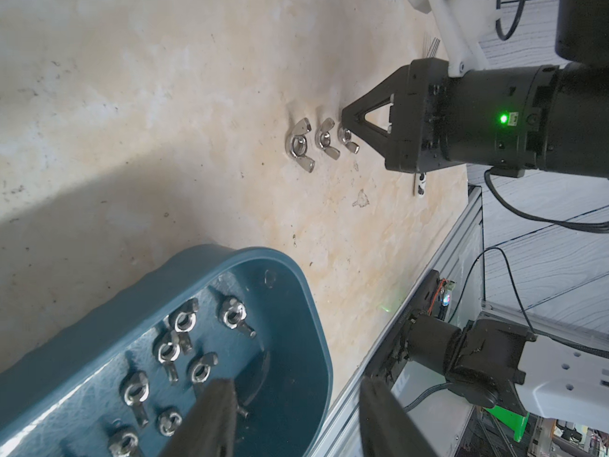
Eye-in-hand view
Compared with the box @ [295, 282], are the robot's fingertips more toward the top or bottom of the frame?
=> bottom
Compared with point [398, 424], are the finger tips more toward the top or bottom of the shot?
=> top
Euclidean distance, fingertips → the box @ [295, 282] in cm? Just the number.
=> 9.3
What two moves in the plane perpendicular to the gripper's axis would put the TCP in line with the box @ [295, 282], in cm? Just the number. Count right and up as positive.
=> [0.6, -3.5]
